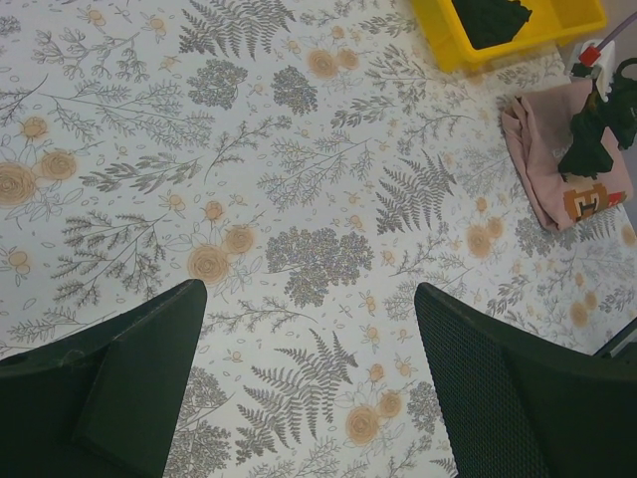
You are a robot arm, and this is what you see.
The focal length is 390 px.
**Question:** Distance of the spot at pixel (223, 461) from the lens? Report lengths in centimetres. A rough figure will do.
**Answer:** 36

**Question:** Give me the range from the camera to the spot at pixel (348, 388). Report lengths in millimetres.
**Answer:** 421

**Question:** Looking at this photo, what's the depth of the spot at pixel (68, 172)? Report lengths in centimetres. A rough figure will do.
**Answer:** 35

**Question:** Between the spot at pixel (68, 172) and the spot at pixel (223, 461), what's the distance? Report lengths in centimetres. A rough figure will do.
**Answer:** 30

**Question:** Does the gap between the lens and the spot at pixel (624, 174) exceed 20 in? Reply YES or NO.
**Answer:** YES

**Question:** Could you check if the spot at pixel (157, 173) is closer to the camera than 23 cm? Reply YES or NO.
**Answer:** NO

